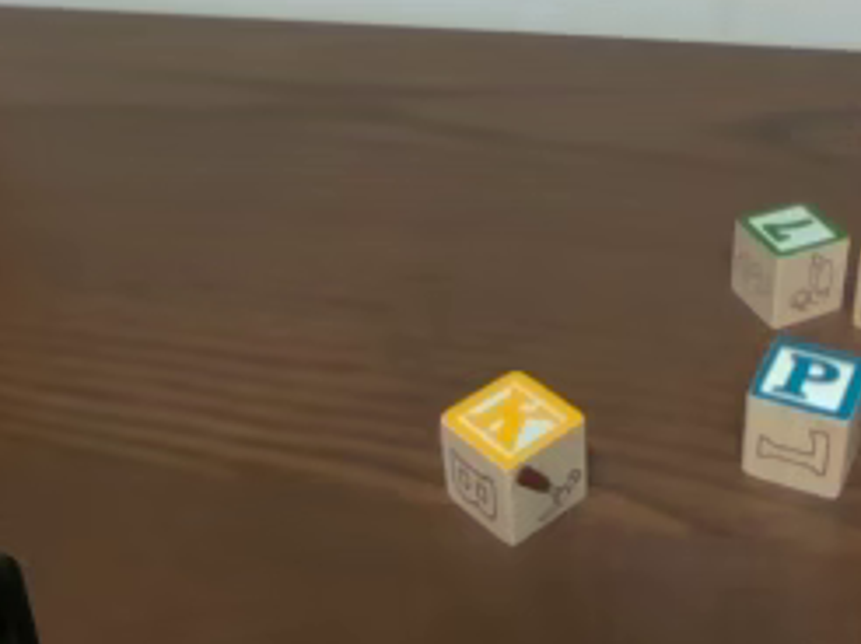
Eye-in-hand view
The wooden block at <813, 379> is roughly 3.2 cm across.
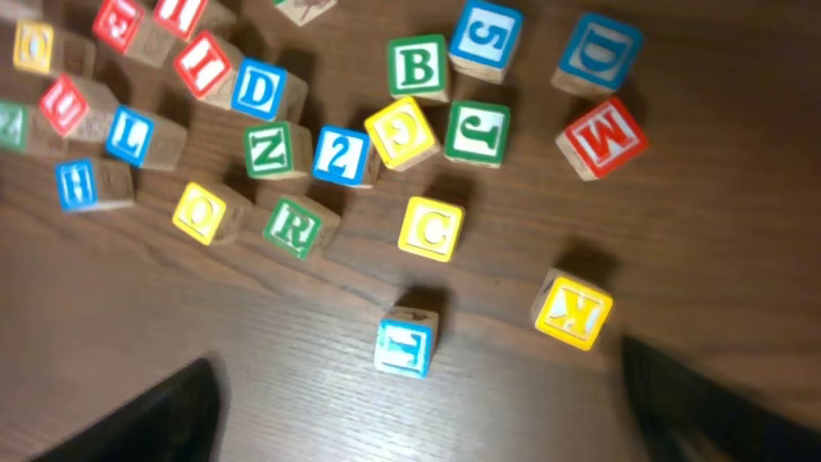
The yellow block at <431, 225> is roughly 2.9 cm across.
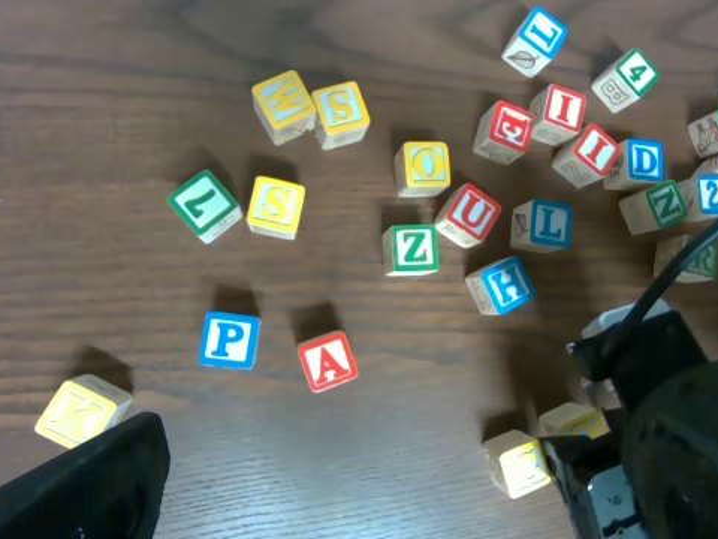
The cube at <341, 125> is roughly 3.3 cm across.
